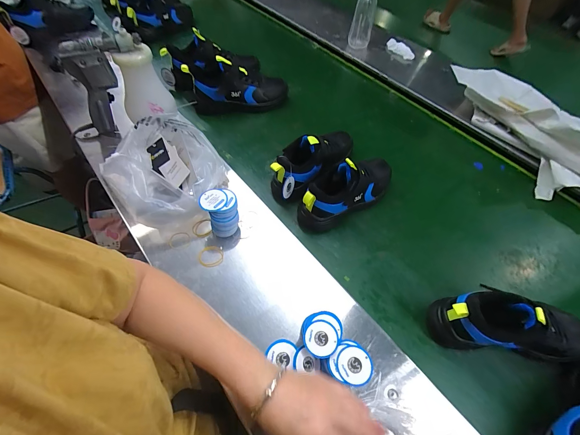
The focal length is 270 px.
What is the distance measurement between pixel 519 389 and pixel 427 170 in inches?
17.44

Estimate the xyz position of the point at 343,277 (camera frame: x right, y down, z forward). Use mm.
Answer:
(101, 114, 505)

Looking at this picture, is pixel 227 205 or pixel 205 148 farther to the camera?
pixel 205 148

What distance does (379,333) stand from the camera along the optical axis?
0.43 meters

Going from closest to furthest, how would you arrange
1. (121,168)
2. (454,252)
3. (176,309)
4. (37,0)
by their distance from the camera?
1. (176,309)
2. (121,168)
3. (454,252)
4. (37,0)

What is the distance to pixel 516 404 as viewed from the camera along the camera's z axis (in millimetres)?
414

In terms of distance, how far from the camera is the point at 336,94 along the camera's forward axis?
0.93 metres

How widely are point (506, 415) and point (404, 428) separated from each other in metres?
0.18

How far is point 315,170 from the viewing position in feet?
1.81

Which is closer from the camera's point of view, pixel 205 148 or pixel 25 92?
pixel 205 148

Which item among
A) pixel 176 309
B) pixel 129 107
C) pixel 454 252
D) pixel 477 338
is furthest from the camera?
pixel 129 107

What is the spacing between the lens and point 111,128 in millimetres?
618

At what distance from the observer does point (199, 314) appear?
340 mm

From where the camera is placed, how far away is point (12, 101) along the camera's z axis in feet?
2.37

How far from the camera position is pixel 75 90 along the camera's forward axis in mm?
717

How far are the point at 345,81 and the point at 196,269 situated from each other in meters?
0.79

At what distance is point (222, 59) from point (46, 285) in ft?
2.10

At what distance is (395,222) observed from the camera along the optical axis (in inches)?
22.21

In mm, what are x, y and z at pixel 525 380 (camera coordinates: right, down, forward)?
(379, 263, 432)

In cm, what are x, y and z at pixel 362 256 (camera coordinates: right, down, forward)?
(14.3, 7.8, 53.0)

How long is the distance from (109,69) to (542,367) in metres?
0.94

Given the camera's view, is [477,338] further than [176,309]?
Yes

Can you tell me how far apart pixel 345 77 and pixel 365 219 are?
23.41 inches
